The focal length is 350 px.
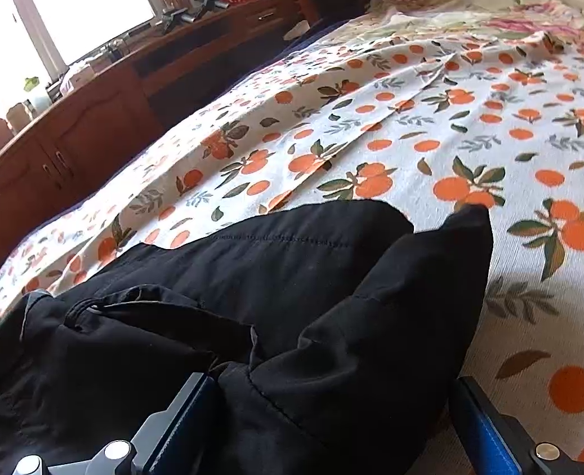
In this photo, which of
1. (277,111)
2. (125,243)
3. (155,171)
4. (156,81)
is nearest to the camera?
(125,243)

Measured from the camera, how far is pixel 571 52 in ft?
1.077

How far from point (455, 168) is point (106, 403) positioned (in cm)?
23.3

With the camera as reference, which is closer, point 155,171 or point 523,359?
point 523,359

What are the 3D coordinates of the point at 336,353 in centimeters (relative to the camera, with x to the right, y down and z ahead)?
(1.2, 3.1, 8.9)

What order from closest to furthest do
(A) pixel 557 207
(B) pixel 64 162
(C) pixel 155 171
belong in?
1. (A) pixel 557 207
2. (C) pixel 155 171
3. (B) pixel 64 162

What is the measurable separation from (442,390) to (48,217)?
3.557ft

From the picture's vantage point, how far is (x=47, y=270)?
348mm

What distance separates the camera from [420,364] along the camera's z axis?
0.089m

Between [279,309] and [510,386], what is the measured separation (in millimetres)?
95

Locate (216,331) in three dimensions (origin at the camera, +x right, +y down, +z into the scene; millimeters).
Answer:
(-32, 37, 137)

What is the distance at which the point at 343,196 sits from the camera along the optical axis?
22.6cm

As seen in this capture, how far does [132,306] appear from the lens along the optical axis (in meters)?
0.145

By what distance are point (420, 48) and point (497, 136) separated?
0.244 m

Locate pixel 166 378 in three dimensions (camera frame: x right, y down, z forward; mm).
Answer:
(-50, 53, 121)

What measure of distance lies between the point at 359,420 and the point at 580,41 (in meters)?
0.678

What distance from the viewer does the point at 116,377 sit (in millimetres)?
119

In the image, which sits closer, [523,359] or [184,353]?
[523,359]

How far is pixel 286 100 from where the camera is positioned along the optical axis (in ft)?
1.178

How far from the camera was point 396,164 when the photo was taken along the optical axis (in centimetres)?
23.5

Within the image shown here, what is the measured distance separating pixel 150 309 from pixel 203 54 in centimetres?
130.1

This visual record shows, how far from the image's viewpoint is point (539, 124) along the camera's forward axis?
0.715 ft

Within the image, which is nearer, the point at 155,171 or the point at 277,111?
the point at 277,111
